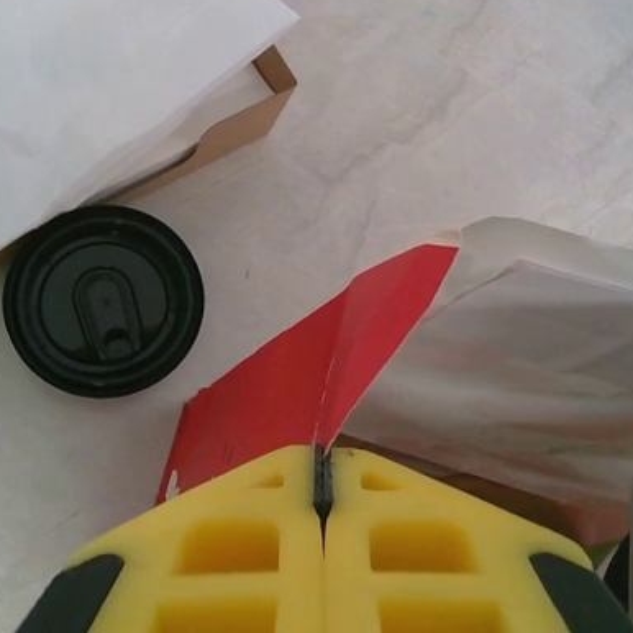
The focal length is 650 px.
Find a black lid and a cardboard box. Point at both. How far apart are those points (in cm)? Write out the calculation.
Black lid: pixel (102, 297), depth ≈ 31.5 cm
Cardboard box: pixel (248, 125), depth ≈ 36.0 cm
Offset across the image ≈ 11.4 cm
Depth offset = 36.0 - 31.5 = 4.5 cm
Straight-line distance = √(offset across the image² + depth offset²) = √(11.4² + 4.5²) = 12.3 cm
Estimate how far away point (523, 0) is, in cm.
52.5
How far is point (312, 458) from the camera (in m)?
0.085
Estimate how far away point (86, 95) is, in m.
0.306
